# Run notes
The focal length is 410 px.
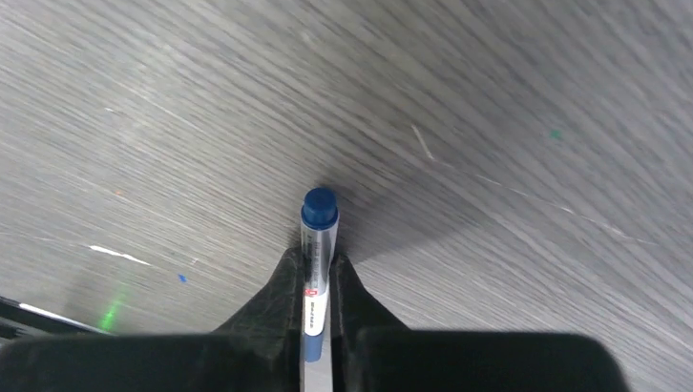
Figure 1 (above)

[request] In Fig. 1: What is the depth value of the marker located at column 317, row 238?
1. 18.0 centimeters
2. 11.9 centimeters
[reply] 2.
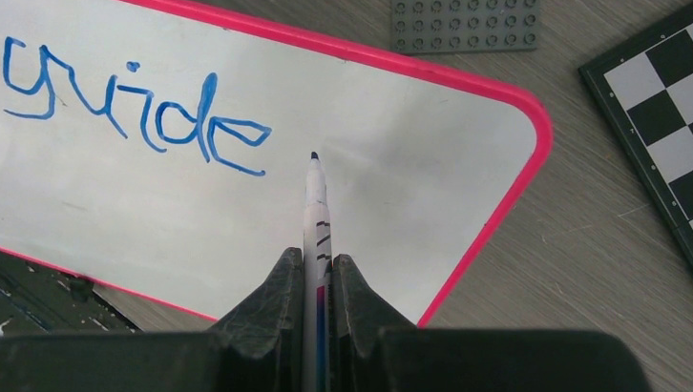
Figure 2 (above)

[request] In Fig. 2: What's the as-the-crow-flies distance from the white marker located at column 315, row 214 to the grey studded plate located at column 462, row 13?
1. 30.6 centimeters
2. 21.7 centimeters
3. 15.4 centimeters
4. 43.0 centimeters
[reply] 1.
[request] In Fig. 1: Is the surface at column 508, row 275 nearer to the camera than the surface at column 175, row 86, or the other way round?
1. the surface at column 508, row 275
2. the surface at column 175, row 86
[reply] 2.
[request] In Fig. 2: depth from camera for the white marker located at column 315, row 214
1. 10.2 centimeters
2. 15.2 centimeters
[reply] 2.
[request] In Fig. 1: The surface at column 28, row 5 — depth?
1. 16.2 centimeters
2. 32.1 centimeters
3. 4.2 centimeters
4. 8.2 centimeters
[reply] 4.
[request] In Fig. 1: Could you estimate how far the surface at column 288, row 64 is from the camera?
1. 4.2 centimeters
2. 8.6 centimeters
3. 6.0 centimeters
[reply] 2.
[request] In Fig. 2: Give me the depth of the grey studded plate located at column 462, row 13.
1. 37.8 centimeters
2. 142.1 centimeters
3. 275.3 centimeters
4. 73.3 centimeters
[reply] 1.
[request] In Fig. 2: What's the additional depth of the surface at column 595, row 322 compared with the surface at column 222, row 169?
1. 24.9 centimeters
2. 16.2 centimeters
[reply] 2.
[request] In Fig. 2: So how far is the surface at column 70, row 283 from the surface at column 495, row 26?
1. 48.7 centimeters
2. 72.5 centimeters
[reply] 1.
